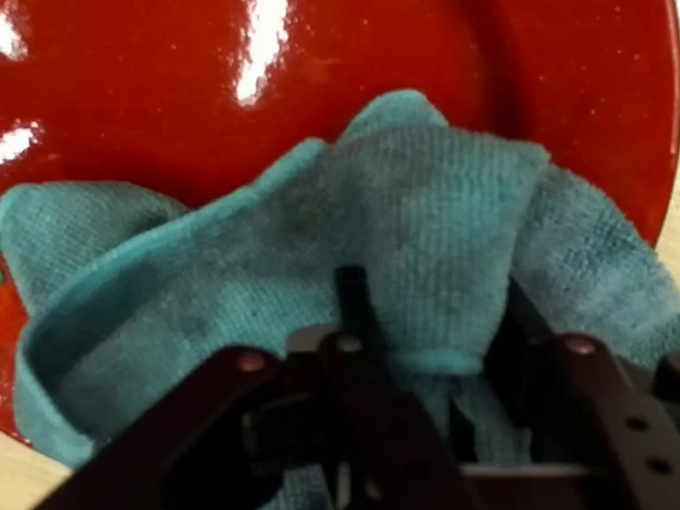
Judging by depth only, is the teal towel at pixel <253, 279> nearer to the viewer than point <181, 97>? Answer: Yes.
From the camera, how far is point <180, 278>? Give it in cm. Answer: About 16.6cm from the camera.
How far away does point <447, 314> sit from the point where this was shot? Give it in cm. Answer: About 13.9cm from the camera.
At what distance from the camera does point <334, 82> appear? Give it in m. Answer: Estimated at 0.188m.
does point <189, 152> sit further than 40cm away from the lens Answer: No.
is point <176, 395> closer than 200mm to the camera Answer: Yes.
